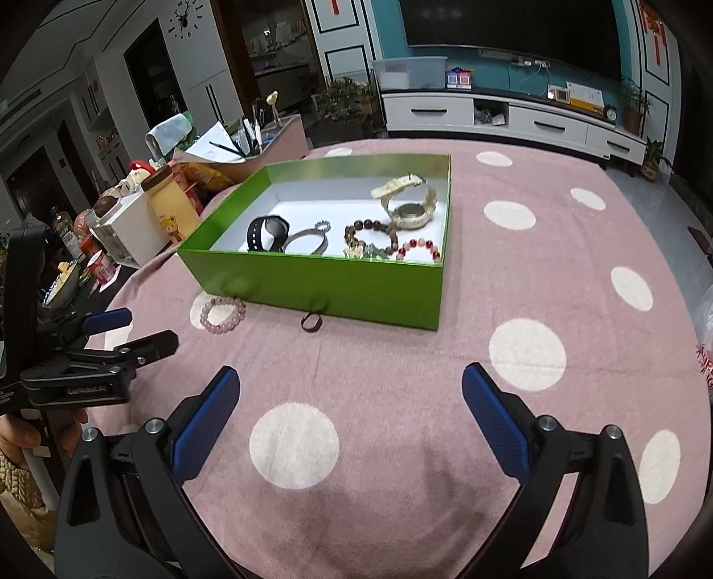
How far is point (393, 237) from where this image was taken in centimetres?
30.4

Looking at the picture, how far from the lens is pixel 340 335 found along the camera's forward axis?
0.24m

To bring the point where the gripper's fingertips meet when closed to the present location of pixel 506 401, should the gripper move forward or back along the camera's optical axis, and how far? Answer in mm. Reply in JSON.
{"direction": "back", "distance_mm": 50}

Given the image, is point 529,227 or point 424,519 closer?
point 424,519

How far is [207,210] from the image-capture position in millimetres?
458

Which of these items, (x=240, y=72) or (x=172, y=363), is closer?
(x=172, y=363)

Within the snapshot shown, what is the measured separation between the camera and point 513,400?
79 millimetres

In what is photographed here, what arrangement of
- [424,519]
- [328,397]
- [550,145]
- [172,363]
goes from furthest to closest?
[550,145] > [172,363] > [328,397] > [424,519]

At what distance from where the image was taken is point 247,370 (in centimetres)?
22.8

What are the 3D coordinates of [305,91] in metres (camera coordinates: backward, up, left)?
(-3.058, 2.757, 0.665)

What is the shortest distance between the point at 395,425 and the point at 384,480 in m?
0.04

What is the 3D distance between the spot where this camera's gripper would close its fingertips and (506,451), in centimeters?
8.1

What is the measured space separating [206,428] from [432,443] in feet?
0.48

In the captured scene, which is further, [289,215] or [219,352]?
[289,215]

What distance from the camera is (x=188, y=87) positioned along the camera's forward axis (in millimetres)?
1941

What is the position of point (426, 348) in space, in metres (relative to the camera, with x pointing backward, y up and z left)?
(-0.213, -0.047, -0.059)

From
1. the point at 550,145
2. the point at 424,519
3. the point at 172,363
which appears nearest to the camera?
the point at 424,519

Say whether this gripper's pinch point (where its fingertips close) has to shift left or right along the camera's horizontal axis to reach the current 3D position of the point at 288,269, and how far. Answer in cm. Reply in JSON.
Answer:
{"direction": "left", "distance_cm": 5.3}

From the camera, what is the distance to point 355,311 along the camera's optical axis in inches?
9.20

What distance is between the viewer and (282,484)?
0.16 metres

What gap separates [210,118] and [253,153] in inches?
105.97

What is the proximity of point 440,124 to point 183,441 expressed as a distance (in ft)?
6.41

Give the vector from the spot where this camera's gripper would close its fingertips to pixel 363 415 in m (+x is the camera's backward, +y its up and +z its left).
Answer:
(-0.056, -0.056, -0.007)

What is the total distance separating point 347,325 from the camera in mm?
244

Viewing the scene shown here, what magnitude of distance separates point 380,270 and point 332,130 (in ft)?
5.79

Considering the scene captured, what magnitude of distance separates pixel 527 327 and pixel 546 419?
166 mm

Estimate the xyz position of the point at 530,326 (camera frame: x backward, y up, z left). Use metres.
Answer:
(-0.202, -0.032, -0.155)
